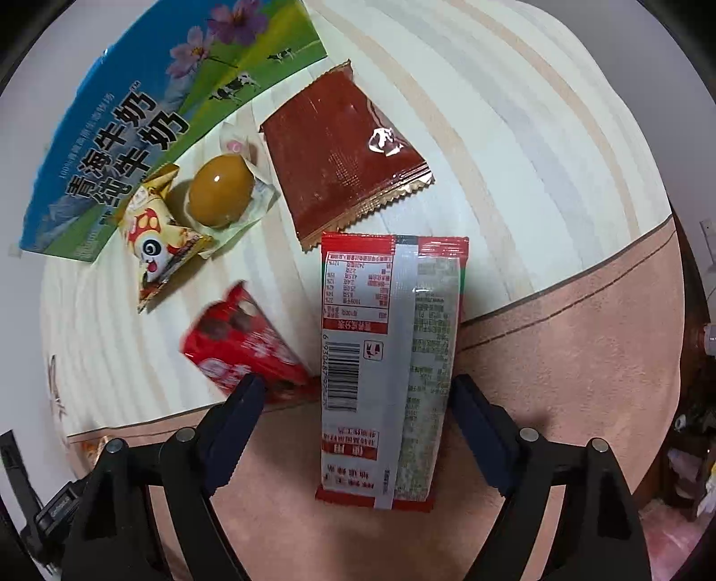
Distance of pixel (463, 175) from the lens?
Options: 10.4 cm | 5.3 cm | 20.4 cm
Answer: 10.4 cm
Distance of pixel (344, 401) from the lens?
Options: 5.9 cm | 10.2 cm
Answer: 10.2 cm
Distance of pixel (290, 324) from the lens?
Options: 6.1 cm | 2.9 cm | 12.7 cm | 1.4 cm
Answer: 12.7 cm
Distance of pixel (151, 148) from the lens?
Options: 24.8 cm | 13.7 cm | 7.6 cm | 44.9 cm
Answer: 13.7 cm
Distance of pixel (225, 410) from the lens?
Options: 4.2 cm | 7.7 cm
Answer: 7.7 cm
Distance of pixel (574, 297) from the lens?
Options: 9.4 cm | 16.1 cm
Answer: 9.4 cm
